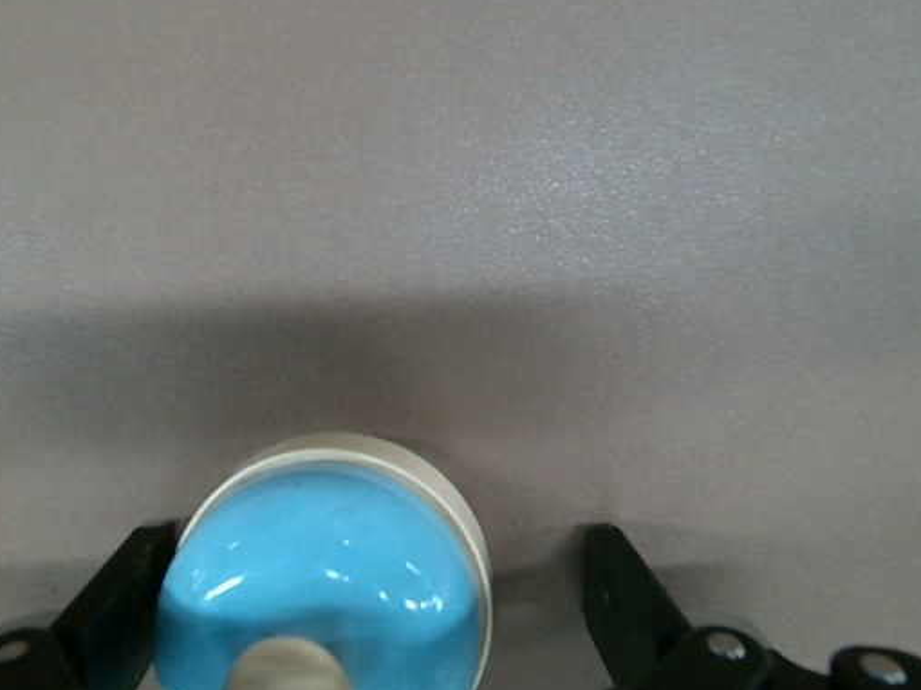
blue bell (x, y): (320, 586)
